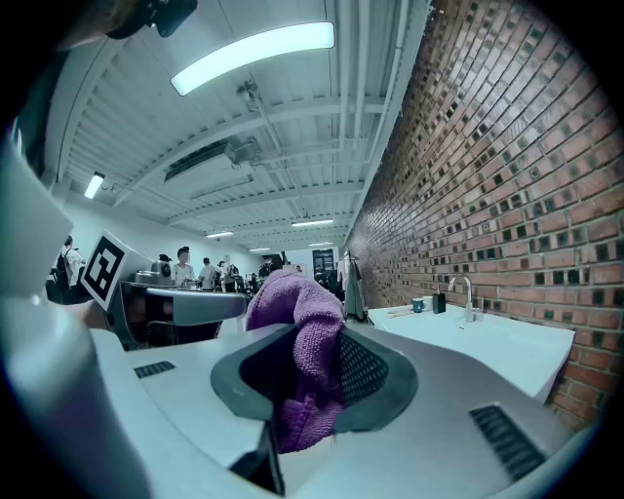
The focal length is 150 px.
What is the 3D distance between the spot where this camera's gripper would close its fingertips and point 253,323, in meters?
0.047

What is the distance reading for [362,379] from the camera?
0.212 ft

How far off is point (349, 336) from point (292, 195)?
319.4cm

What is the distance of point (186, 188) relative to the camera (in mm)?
1904

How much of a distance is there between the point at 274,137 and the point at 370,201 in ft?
5.759

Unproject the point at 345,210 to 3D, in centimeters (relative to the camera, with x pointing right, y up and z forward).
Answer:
(88.7, 118.2, 411.0)

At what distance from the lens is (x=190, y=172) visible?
5.227ft

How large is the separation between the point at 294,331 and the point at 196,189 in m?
2.958

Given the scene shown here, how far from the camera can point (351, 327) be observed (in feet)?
0.302

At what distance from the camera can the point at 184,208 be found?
3067mm

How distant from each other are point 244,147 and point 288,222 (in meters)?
2.468

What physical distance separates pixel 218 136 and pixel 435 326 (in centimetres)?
256.3

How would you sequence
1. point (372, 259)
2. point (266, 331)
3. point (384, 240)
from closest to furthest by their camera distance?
point (266, 331)
point (384, 240)
point (372, 259)

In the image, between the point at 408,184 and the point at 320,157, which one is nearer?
the point at 408,184

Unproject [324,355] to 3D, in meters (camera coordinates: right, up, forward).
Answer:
(0.006, -0.068, 0.084)

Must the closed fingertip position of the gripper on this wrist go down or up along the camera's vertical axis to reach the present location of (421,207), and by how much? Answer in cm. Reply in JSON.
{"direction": "up", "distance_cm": 40.3}

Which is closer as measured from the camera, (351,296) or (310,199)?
(351,296)

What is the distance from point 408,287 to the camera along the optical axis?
4.321 ft

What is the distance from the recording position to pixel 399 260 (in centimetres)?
150.2

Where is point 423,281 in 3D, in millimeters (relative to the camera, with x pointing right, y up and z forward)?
(900, -250, 1046)

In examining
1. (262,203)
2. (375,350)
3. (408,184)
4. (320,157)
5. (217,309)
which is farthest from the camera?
(262,203)

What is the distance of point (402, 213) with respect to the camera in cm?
134.5

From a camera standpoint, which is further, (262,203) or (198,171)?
(262,203)

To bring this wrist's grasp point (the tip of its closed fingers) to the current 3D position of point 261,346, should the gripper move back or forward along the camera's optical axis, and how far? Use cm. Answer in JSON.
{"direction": "back", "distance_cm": 4.0}

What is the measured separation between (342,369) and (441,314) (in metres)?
1.034

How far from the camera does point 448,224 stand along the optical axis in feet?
2.404

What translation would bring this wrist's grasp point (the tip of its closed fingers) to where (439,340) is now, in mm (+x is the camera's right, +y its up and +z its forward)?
(526, -322, 341)
